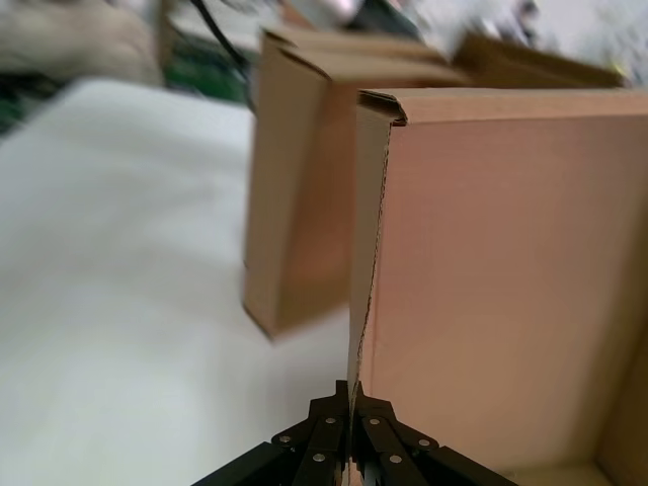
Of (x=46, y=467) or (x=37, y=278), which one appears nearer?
(x=46, y=467)

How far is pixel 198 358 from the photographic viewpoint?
32.1 cm

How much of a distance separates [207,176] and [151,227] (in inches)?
5.23

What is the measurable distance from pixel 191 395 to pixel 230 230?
0.685 ft

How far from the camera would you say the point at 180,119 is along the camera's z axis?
639 mm

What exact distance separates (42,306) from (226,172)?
0.968 feet

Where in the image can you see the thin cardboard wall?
(486, 285)

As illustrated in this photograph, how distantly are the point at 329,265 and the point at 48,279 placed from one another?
0.24m

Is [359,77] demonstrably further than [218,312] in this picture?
No

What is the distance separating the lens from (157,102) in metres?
0.66

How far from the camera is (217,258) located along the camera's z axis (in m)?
0.42

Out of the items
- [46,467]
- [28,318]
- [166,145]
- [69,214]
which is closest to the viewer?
[46,467]

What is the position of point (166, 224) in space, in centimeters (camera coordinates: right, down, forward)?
(-17.6, -2.3, 43.6)

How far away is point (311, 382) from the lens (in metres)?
0.33

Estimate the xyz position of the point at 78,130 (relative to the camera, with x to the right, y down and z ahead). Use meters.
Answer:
(-0.334, -0.156, 0.529)

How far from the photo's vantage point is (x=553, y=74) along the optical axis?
0.30 meters

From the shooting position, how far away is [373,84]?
254 mm

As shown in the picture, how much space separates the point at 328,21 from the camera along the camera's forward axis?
1.301ft
